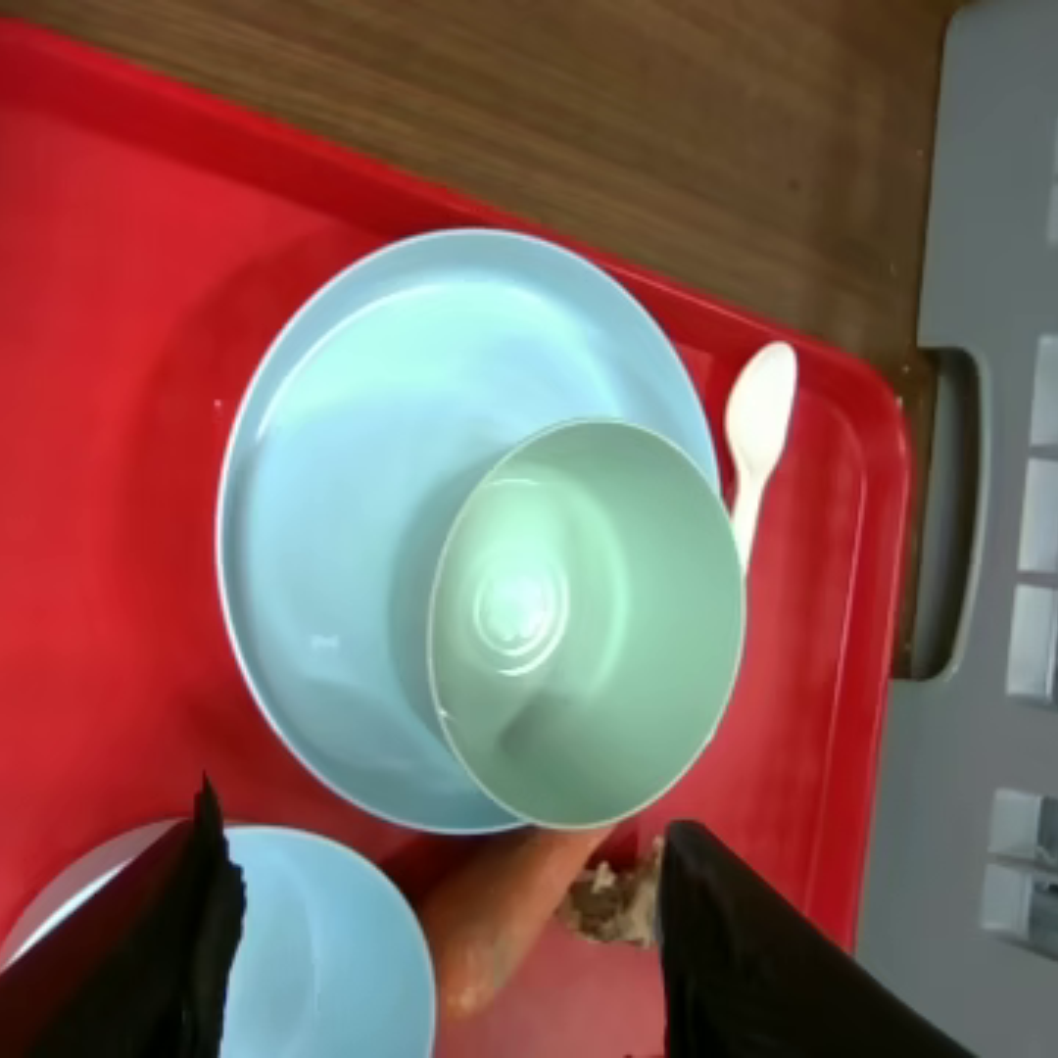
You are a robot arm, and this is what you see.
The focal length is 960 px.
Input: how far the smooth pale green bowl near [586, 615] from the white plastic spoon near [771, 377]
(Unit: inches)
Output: They're about 4.7 in apart.
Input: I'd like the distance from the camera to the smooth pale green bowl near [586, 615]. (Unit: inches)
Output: Somewhere near 13.2 in.
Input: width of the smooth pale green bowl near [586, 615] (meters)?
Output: About 0.103 m across.
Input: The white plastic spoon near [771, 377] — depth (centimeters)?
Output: Its depth is about 36.4 cm.
